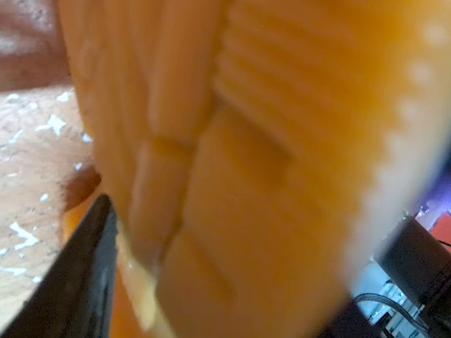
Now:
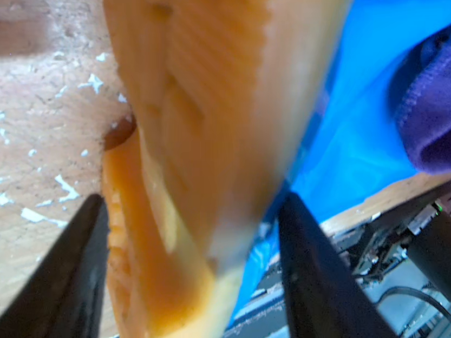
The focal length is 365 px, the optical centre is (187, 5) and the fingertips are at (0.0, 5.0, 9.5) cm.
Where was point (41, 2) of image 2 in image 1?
out of view
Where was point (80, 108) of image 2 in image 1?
[39, 152]
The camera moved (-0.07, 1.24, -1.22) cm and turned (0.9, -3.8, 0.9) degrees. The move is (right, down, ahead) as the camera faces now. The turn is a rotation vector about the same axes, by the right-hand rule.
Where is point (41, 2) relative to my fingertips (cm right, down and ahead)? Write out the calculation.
Same point in image 1: out of view, so can't triangulate
Depth ≈ 11.1 cm
Right of the camera = (x − centre x) × depth / focal length = (41 − 187) × 11.1 / 365 = -4.4 cm
Down from the camera = (y − centre y) × depth / focal length = (2 − 5) × 11.1 / 365 = -0.1 cm
From the fingertips = (right, down, depth) − fingertips = (-4.4, -0.1, 11.1) − (0.0, 5.0, 9.5) = (-4.4, -5.1, 1.6) cm
Would closing now pinch that exact spot? no
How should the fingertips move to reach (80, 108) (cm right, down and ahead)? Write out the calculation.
Same point in image 1: (39, 152)
Lens distortion: small
Corrected for the turn = (39, 152) rotated by (-0.9, 3.8, -0.9) degrees = (68, 157)
Parallax in y = 157 − 108 = 49 px
Pixels from centre = 157 − 5 = 152 px
Depth = (focal length × move down − pixels from centre × move ahead) / parallax = (365 × 1.24 − 152 × (-1.22)) / 49 = (452.6 − (-185.44)) / 49 = 638.04 / 49 = 13.0 cm
Right of the camera ≈ -3.8 cm
Down from the camera ≈ 3.5 cm
From the fingertips = (right, down, depth) − fingertips = (-3.8, 3.5, 13.0) − (0.0, 5.0, 9.5) = (-3.8, -1.5, 3.5) cm
Would closing now pinch that exact spot? no
